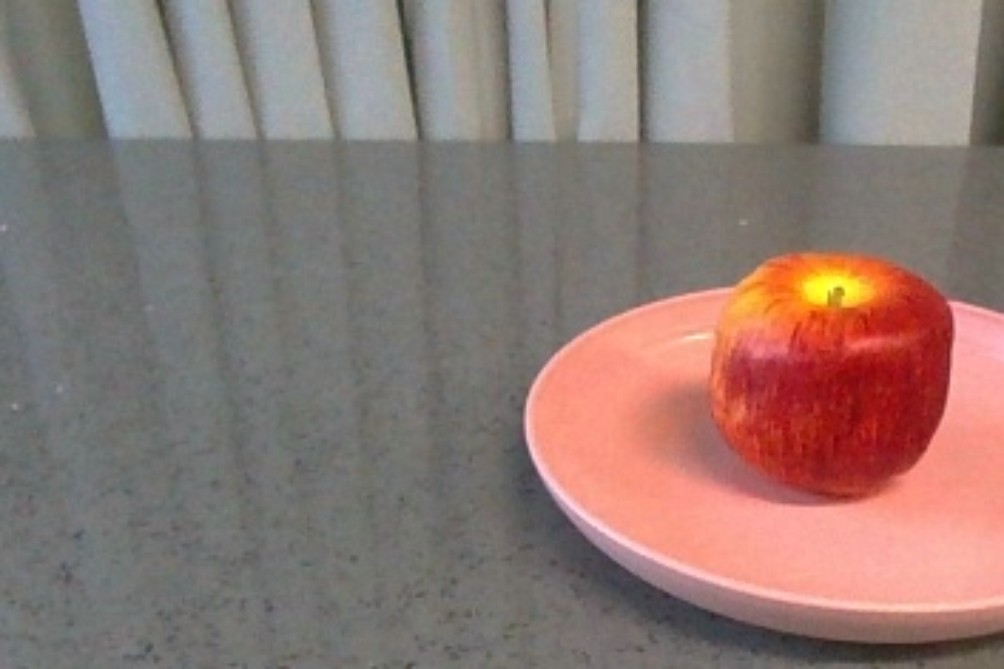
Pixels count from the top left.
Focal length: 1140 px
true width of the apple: 7 centimeters
